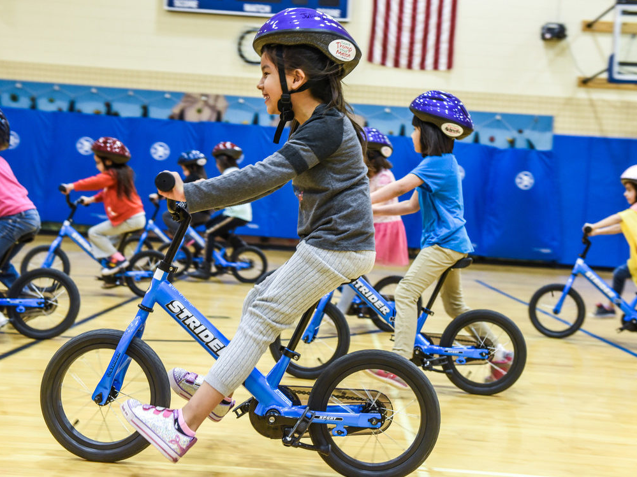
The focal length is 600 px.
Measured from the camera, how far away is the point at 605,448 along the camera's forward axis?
295 cm

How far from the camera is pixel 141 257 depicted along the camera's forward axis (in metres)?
6.17

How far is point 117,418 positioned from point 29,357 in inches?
61.7

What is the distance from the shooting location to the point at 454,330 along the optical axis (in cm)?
361

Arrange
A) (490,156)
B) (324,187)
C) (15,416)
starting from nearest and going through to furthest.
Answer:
(324,187), (15,416), (490,156)

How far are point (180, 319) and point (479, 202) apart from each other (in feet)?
29.9

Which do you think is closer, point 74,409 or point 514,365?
point 74,409

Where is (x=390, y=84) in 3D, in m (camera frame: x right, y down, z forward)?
(1.33, -2.85, 11.08)

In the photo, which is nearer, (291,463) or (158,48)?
(291,463)

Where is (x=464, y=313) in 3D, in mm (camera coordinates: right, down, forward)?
(883, 451, 3621)

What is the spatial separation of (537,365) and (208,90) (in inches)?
331

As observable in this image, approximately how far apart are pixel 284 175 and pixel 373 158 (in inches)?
123

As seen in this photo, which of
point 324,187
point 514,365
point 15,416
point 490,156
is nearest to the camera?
point 324,187

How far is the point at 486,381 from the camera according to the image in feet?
12.2

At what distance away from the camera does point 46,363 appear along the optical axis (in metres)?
3.65

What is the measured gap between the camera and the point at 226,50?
11040 mm

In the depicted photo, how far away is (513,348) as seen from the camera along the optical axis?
3.58 metres

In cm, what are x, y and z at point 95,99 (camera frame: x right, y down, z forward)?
(-404, -254, 1095)

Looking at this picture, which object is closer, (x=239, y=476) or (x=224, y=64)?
(x=239, y=476)

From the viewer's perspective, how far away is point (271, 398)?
7.60ft

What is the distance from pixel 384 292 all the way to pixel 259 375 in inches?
116

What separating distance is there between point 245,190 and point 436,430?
118 cm

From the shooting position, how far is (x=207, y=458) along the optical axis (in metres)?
2.54
